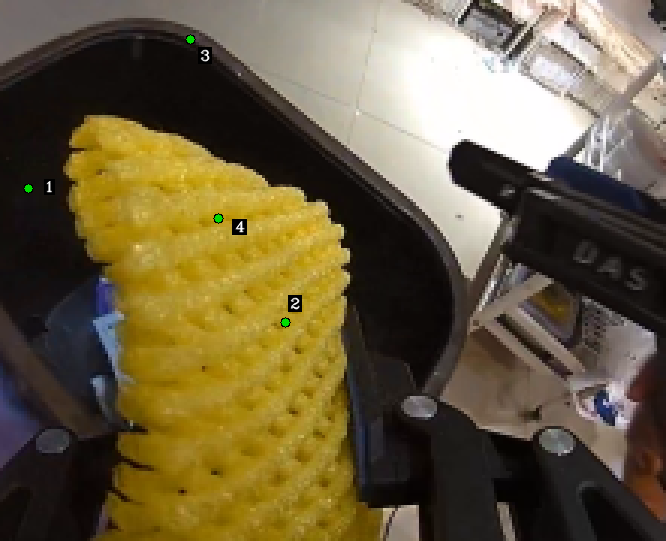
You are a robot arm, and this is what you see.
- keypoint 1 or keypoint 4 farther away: keypoint 1
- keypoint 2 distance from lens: 8.0 centimetres
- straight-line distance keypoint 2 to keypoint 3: 24.5 centimetres
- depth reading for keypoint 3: 25.0 centimetres
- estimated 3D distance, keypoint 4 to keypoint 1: 27.2 centimetres
